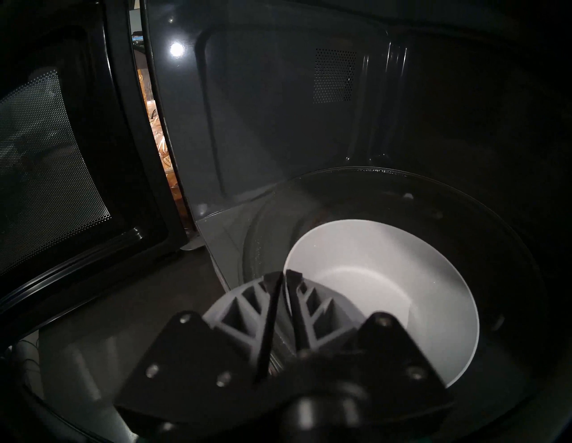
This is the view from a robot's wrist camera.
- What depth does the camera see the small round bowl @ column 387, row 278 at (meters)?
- 0.18 m
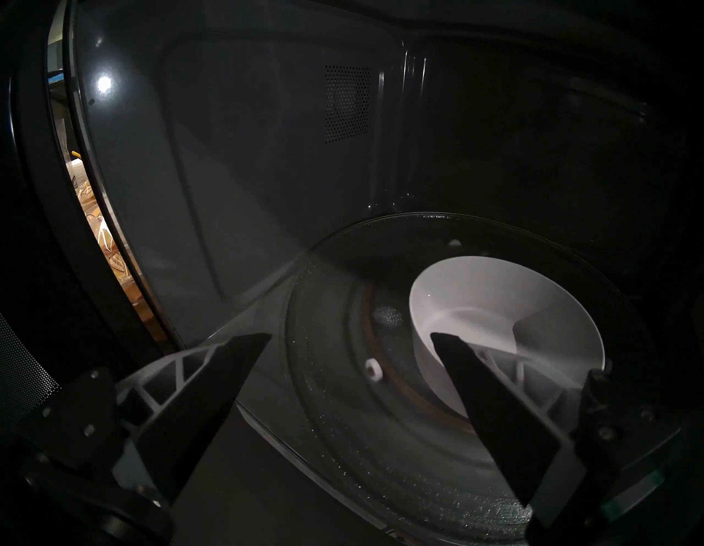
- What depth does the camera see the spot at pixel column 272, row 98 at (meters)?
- 0.17 m
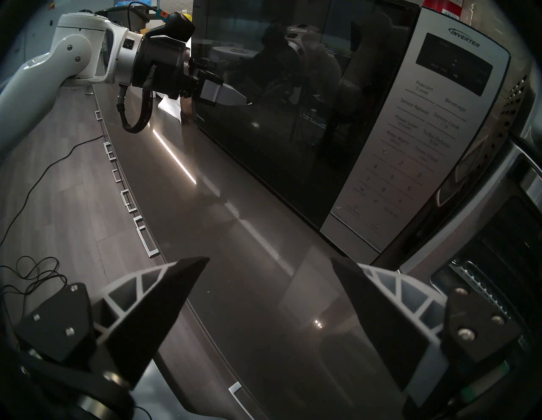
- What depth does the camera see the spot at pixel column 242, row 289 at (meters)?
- 0.25 m
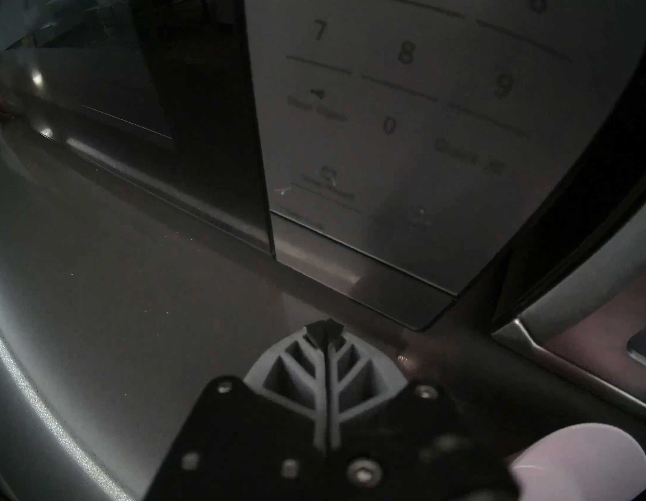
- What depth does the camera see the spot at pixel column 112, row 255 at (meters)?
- 0.17 m
